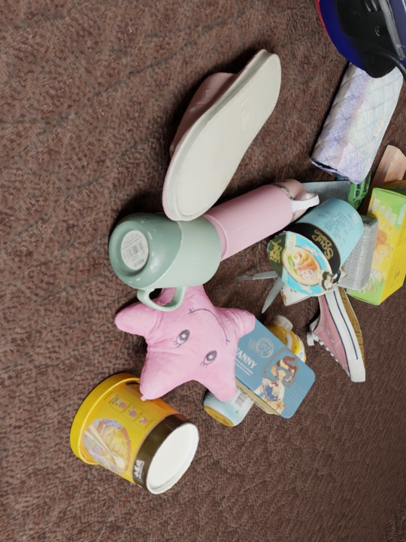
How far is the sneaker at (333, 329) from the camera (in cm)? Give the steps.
Edges: (335, 287), (357, 382)
Actual span across the line of sight ≈ 18.4 cm
Apparent span = sqrt((357 - 335)^2 + (382 - 287)^2) = 98 px
Focal length ≈ 690 px
Distance from the camera = focal length * actual span / apparent span = 690 * 18.4 / 98 = 129.6 cm
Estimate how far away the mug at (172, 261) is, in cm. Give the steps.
Edges: (108, 257), (221, 257)
Actual span across the line of sight ≈ 12.6 cm
Apparent span = 221 - 108 = 113 px
Distance from the camera = focal length * actual span / apparent span = 690 * 12.6 / 113 = 76.9 cm
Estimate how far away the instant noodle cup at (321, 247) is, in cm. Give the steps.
Edges: (281, 279), (361, 216)
Actual span across the line of sight ≈ 14.7 cm
Apparent span = sqrt((361 - 281)^2 + (279 - 216)^2) = 102 px
Distance from the camera = focal length * actual span / apparent span = 690 * 14.7 / 102 = 99.4 cm
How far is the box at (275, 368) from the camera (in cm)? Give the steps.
Edges: (237, 343), (303, 400)
Actual span across the line of sight ≈ 12.7 cm
Apparent span = sqrt((303 - 237)^2 + (400 - 343)^2) = 87 px
Distance from the camera = focal length * actual span / apparent span = 690 * 12.7 / 87 = 100.7 cm
